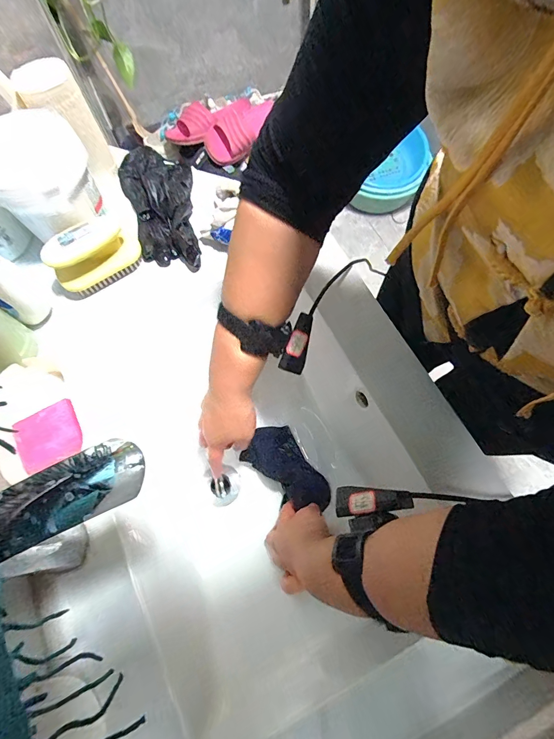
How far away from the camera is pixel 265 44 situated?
4.175 feet

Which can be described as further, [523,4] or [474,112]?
[474,112]

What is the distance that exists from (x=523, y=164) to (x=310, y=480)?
16.77 inches

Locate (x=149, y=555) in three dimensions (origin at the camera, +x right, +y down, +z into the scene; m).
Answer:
(-0.146, 0.213, 0.413)

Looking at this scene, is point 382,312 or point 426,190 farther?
point 382,312

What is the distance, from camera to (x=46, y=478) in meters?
0.26

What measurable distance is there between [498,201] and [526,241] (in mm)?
24

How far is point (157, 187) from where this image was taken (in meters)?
0.53

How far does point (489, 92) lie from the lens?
17.2 cm

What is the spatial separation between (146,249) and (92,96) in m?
0.83

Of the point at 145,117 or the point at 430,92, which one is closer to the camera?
the point at 430,92

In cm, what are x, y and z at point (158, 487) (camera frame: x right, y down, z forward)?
(-17.5, 17.4, 53.0)

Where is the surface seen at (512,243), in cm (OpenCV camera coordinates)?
(12.0, -6.4, 18.4)

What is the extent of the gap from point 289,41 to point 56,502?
64.07 inches

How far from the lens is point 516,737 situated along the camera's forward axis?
279 millimetres

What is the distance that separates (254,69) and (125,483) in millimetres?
1570

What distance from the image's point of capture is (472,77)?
172mm

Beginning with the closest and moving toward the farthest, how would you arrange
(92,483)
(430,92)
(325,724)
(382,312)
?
(430,92), (92,483), (325,724), (382,312)

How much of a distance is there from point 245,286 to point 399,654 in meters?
0.38

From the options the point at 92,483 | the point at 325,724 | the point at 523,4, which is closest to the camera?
the point at 523,4

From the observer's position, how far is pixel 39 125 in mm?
460

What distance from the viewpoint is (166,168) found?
1.805 feet

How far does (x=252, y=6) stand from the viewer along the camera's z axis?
120.5cm
